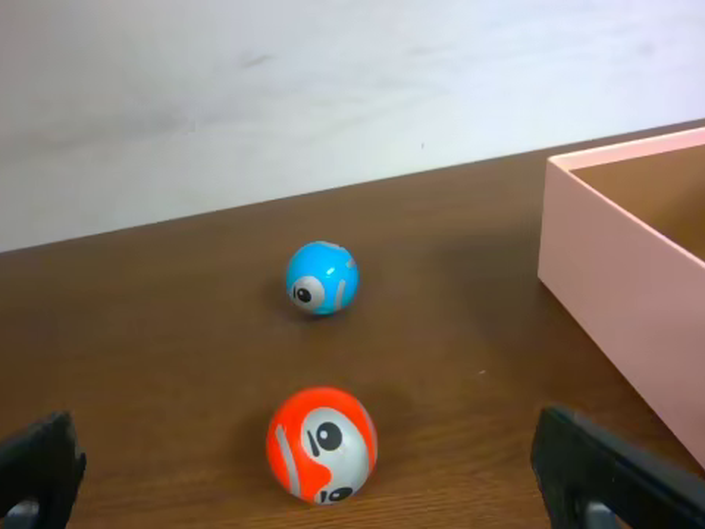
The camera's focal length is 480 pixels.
Tool tip moves 63 cm along its heading. Still short of the blue ball @ (320,271) afterwards?
(a) Yes
(b) No
=> b
How far from the tips of my gripper is the orange ball @ (320,432)?
(a) 14.2 cm
(b) 27.7 cm
(c) 54.4 cm
=> a
The gripper needs to line up with the blue ball @ (320,271); what side-to-side move does that take?
=> Right: 0.7 cm.
